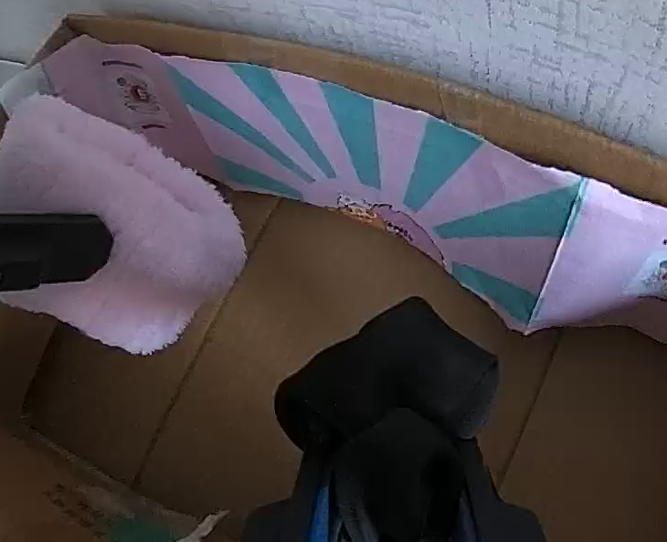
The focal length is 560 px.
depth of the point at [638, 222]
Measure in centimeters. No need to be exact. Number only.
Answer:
13
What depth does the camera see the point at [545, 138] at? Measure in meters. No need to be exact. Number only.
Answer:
0.14
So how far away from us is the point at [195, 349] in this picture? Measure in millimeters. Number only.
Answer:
242
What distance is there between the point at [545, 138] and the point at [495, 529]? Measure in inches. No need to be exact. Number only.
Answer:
4
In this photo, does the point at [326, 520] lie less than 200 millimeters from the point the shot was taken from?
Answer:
yes
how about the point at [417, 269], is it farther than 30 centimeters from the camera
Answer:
no
